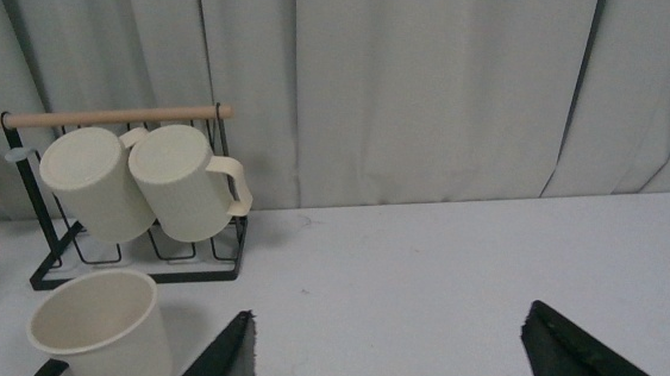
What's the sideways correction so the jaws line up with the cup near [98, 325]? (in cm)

Left: 20.8 centimeters

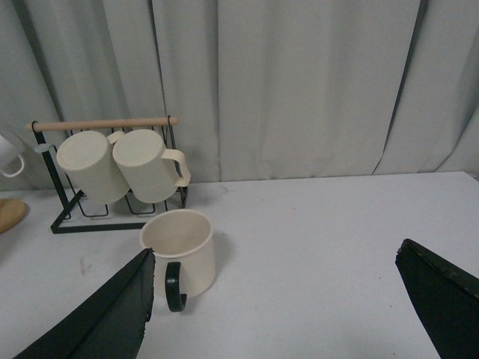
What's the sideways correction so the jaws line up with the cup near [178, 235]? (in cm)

Left: 10.0 centimeters

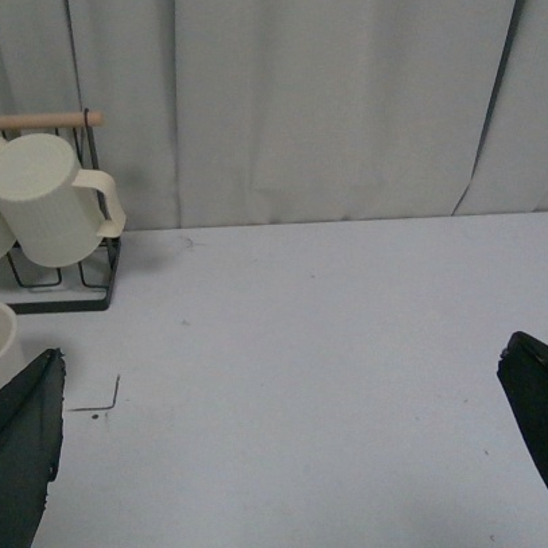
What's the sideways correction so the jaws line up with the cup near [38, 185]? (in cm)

Left: 15.0 centimeters

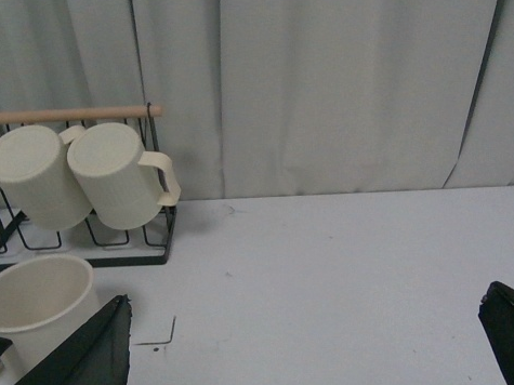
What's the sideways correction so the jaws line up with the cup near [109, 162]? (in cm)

Left: 15.0 centimeters

